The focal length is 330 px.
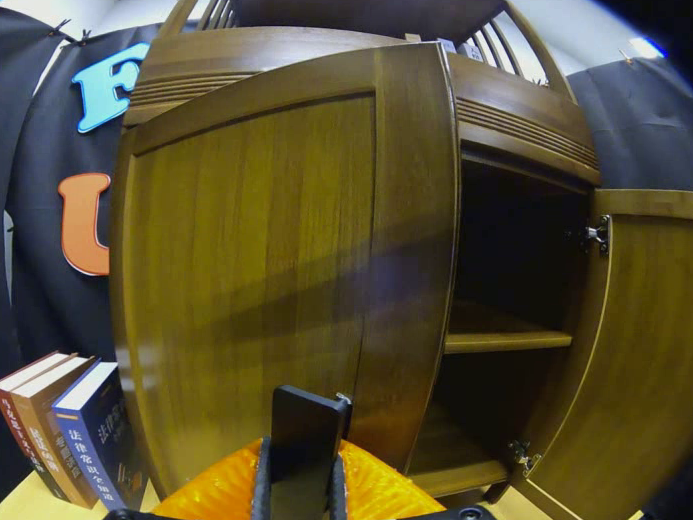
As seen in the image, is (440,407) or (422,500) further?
(440,407)

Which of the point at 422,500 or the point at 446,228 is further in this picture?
the point at 446,228

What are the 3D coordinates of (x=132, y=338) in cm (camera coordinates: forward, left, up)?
(22.8, 18.8, -7.4)

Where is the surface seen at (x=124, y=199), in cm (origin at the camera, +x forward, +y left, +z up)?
(22.0, 18.4, 6.6)

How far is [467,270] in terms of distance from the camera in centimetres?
61.8

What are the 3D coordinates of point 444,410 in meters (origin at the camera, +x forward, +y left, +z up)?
(0.613, -0.230, -0.366)

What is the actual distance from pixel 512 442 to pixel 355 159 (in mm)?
560

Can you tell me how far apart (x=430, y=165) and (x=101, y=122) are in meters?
0.884

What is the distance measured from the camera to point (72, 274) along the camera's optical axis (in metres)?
0.574

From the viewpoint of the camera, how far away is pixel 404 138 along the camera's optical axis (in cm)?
13.5

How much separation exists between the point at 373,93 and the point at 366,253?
3.53 inches

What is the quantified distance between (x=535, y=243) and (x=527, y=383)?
0.838ft

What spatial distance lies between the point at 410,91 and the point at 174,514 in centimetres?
20.8

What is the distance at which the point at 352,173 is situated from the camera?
144mm

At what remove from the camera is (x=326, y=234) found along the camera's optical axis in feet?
0.491

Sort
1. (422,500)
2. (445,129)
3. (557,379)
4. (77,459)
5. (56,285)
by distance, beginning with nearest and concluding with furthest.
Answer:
(422,500)
(445,129)
(77,459)
(557,379)
(56,285)

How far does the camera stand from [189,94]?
231 millimetres

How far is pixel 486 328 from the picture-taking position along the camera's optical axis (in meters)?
0.374

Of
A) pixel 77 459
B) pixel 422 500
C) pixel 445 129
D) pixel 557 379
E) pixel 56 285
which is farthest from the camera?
pixel 56 285

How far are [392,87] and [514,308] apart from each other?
0.477 m

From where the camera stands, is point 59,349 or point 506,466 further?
point 59,349

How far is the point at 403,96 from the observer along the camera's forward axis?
0.132m

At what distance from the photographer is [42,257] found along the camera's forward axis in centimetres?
53.9
